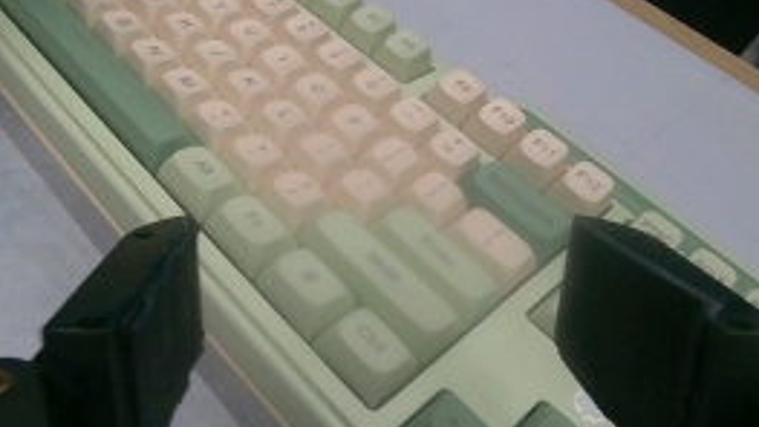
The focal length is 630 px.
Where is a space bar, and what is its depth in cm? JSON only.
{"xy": [151, 131], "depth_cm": 18.8}
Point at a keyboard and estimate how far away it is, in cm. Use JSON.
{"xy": [240, 102], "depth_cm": 20.8}
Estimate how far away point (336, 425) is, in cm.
15.0
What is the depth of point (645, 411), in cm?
8.4
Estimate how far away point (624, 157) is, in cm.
29.7
